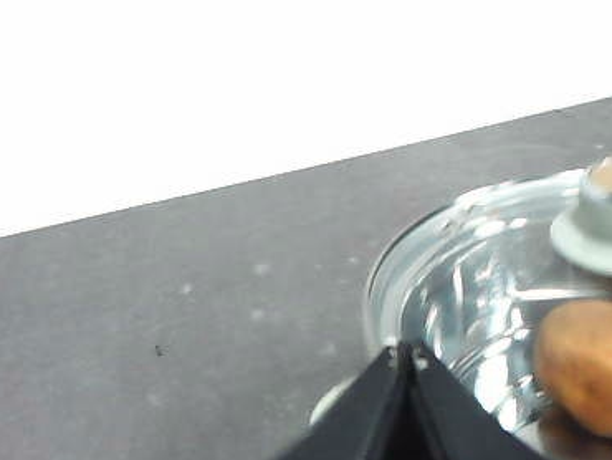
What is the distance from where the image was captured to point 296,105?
0.83 m

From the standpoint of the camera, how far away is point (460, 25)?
0.83 meters

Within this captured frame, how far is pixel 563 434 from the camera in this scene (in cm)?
39.2

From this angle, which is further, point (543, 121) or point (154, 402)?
point (543, 121)

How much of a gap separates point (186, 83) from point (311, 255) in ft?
0.81

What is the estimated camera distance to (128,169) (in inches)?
32.09

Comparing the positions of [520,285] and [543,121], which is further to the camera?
[543,121]

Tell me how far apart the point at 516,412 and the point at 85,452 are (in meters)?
0.28

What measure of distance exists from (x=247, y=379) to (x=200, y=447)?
0.208ft

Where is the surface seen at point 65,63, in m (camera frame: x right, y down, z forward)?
(-0.227, -0.159, 0.754)

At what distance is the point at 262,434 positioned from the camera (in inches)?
19.26

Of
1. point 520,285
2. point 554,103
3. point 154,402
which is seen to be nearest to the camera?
point 520,285

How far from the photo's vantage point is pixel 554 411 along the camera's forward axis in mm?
403

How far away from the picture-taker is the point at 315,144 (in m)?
0.85

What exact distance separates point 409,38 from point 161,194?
1.047 feet

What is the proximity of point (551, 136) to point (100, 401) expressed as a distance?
0.51 metres

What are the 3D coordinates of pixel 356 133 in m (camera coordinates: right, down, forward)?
(0.057, -0.111, 0.858)

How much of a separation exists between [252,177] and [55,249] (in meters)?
0.21

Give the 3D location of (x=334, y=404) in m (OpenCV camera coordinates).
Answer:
(0.004, 0.024, 0.106)

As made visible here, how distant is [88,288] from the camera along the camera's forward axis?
2.250 ft

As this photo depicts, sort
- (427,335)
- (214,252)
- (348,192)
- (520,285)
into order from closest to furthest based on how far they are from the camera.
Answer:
(427,335) → (520,285) → (214,252) → (348,192)

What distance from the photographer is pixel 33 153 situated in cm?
78.4

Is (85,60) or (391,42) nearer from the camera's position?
(85,60)
